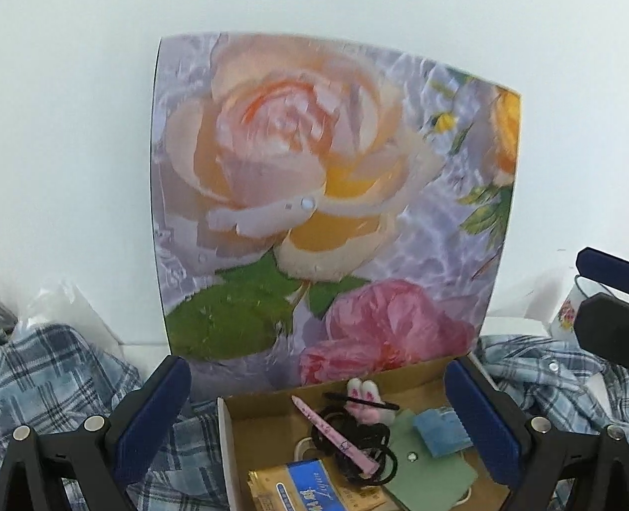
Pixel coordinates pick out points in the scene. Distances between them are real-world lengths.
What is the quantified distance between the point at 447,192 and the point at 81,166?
11.60 inches

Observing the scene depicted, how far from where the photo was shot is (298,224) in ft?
0.686

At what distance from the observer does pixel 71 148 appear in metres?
0.176

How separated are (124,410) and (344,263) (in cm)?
17.9

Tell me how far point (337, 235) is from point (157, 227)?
0.128 m

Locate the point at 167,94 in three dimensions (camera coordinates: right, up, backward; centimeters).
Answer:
(-9.7, 10.8, -16.5)

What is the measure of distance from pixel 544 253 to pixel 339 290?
0.356 m

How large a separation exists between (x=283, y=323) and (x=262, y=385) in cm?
6.7

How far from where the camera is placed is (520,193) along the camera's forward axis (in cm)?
29.8

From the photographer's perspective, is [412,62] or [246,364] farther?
[246,364]

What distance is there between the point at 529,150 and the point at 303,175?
27.0 cm

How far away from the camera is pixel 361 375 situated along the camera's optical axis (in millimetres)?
262

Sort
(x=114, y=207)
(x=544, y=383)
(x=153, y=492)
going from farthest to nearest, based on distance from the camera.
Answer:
1. (x=544, y=383)
2. (x=114, y=207)
3. (x=153, y=492)

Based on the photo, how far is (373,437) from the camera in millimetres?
185

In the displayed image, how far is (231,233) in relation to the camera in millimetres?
203

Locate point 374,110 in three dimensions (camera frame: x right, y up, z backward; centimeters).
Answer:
(4.1, 10.1, -19.2)

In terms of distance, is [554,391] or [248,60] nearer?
[248,60]

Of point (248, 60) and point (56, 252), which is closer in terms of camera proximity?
point (248, 60)

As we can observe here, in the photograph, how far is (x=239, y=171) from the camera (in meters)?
0.191

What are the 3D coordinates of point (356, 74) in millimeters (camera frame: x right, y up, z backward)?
(28, 125, -182)

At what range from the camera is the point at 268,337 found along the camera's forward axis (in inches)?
9.15

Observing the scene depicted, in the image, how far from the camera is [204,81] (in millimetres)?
168

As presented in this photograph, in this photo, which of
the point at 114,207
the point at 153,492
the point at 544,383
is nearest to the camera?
the point at 153,492
